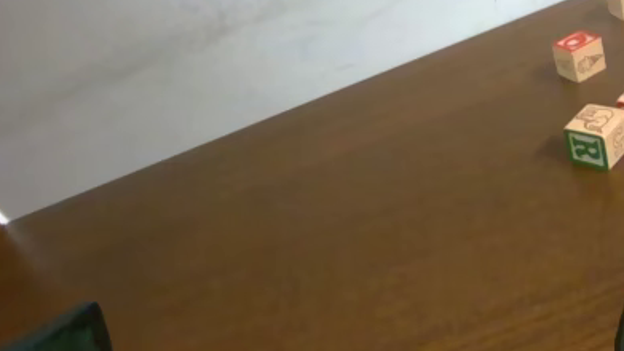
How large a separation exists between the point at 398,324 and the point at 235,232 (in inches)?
8.08

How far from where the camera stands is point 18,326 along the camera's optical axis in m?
0.51

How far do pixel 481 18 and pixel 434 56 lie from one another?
0.07m

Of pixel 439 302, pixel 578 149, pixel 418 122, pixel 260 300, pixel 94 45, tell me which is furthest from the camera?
pixel 94 45

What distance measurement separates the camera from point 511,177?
36.7 centimetres

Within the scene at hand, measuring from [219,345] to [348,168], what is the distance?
0.619 feet

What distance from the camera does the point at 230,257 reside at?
449 millimetres

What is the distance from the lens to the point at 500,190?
1.186 ft

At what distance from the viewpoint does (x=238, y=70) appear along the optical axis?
613 millimetres

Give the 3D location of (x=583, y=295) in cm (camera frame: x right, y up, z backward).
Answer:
(14.6, -6.5, -26.8)

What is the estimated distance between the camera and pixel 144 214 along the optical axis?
586mm

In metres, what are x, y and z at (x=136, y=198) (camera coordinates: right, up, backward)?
(-0.201, -0.026, -0.626)

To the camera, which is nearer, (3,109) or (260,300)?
(260,300)

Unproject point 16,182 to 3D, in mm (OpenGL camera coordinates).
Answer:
(-379, -8, -712)

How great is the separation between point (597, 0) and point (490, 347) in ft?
1.41

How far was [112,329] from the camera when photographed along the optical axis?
442 millimetres

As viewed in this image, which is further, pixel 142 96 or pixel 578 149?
pixel 142 96

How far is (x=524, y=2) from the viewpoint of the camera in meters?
0.56

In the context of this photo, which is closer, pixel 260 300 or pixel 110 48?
pixel 260 300

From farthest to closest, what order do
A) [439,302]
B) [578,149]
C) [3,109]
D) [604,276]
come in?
1. [3,109]
2. [578,149]
3. [439,302]
4. [604,276]

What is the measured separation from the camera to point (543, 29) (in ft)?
1.71

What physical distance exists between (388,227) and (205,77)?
13.12 inches

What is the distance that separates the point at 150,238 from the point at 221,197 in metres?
0.08
